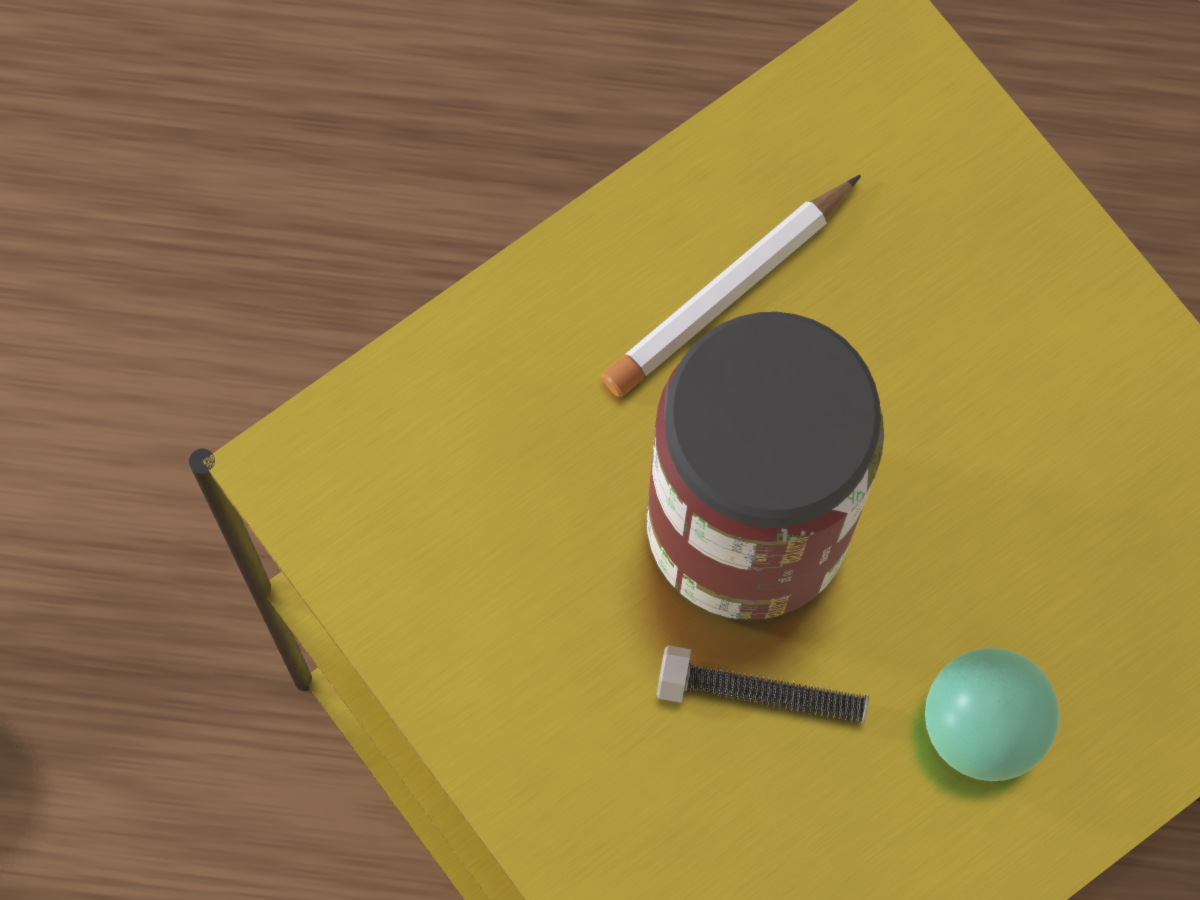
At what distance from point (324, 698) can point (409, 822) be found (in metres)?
0.070

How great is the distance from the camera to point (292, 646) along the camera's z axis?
1.302 metres

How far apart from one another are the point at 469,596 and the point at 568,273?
11.8cm

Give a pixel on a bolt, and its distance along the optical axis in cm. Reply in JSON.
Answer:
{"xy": [752, 688], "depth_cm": 98.2}

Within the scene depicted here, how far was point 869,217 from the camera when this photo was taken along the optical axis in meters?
1.037

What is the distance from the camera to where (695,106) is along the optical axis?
1.472 meters

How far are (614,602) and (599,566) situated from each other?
13 mm

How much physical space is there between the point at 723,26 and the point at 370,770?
0.406m

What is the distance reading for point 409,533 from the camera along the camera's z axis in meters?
1.007

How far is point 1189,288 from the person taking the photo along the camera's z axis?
1450mm

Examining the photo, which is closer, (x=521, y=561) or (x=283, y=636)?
(x=521, y=561)

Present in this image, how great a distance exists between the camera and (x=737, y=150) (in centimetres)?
104.3

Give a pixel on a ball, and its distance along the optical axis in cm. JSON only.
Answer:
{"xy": [992, 714], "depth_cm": 94.9}

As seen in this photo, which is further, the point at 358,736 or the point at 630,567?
the point at 358,736

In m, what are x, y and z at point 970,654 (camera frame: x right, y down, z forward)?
(0.119, 0.066, 0.966)

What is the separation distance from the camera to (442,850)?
136.8 centimetres

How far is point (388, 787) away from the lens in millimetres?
1375

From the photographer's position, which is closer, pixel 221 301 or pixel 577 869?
pixel 577 869

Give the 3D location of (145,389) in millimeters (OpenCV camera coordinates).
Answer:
(-216, -29, 1433)
